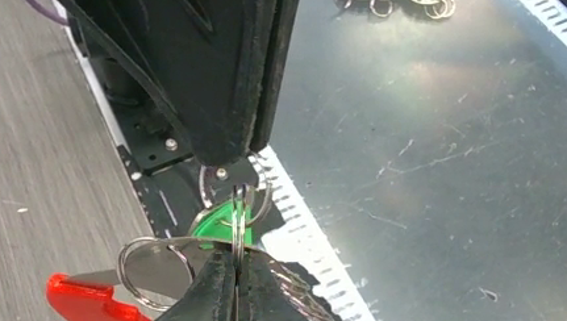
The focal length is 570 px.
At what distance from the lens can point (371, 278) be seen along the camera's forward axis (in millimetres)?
462

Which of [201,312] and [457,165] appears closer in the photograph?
[201,312]

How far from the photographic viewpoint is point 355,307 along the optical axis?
0.448m

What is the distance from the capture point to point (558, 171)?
1.738 ft

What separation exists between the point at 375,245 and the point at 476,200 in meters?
0.103

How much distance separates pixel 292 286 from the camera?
1.463 feet

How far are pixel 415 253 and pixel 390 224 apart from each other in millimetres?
32

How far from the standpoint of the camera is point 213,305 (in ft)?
0.337

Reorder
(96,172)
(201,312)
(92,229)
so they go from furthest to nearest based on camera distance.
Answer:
(96,172)
(92,229)
(201,312)

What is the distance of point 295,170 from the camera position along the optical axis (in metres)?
0.516

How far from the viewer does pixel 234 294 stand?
0.368 ft

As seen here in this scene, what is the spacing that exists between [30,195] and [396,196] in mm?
324

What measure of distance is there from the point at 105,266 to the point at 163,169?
10.4 centimetres

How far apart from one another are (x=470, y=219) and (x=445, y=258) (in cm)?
4.6

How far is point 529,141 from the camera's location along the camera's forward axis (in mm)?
548

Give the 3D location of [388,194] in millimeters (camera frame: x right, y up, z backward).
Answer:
(92, -30, -508)

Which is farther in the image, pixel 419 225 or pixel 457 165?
pixel 457 165

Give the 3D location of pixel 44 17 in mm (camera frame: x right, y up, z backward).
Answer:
(-261, 155, -611)

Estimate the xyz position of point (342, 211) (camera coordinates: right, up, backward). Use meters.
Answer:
(0.050, -0.045, -0.496)

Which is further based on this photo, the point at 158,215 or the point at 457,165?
the point at 457,165

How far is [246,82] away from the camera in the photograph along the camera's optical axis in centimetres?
13.1

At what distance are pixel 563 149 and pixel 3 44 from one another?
1.862 ft

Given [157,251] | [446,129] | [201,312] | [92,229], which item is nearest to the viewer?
[201,312]
